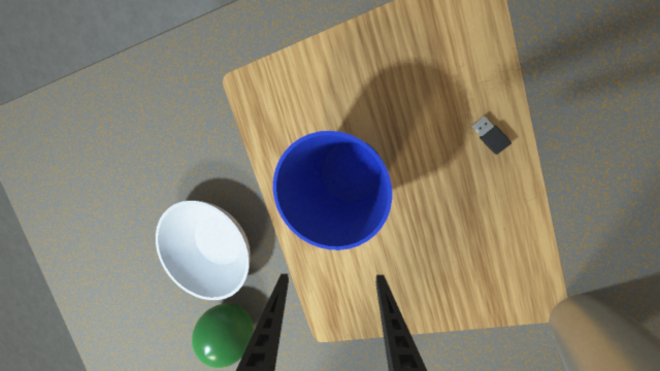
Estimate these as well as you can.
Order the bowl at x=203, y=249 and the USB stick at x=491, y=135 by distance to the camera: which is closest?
Should be the USB stick.
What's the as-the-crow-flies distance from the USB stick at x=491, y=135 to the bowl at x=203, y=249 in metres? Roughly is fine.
They're about 0.33 meters apart.
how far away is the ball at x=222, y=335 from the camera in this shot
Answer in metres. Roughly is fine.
About 0.33 meters.
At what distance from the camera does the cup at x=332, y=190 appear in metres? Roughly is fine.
Somewhere near 0.31 meters.
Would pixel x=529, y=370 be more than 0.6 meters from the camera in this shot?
No.
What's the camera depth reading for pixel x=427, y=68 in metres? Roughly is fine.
It's 0.27 meters away.
